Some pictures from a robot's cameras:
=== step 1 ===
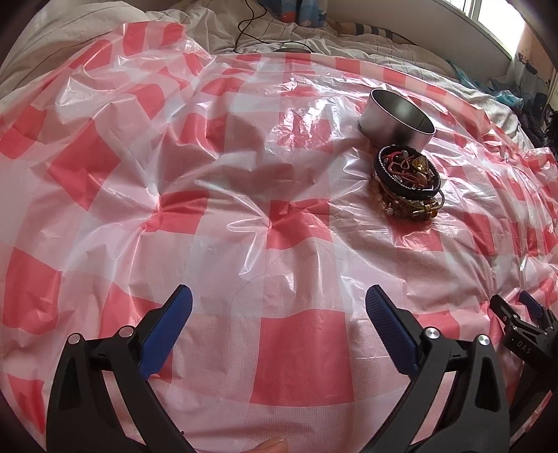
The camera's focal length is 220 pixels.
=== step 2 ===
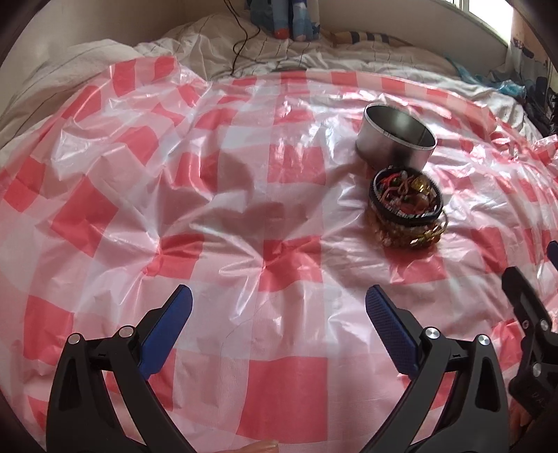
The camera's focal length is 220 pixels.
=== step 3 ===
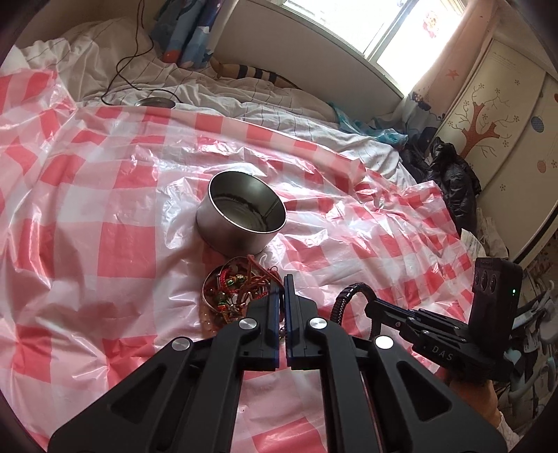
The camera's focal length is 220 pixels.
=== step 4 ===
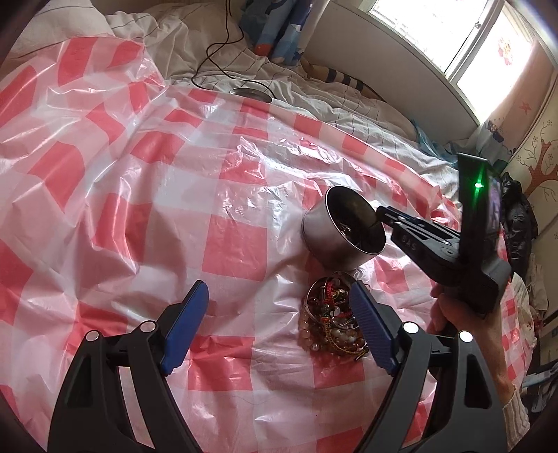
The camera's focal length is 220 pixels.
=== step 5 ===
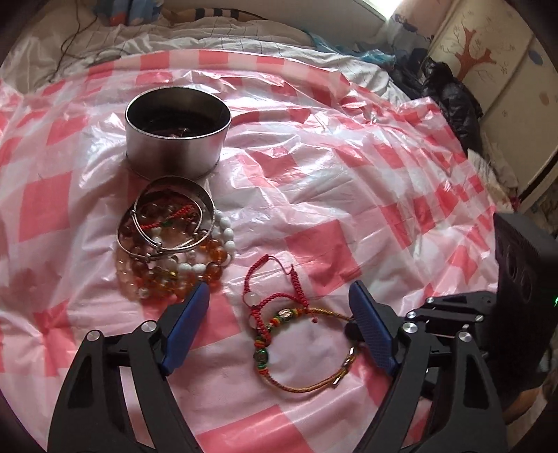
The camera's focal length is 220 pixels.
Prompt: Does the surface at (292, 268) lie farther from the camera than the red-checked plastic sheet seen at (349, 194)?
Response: No

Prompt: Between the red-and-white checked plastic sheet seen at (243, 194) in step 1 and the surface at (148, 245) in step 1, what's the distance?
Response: Approx. 3.6 inches

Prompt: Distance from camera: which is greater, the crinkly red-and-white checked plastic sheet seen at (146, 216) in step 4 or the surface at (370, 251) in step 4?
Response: The surface at (370, 251) in step 4

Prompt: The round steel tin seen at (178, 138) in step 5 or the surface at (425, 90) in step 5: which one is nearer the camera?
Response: The round steel tin seen at (178, 138) in step 5

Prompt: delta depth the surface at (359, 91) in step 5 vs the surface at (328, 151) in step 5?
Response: Approx. 10.2 inches

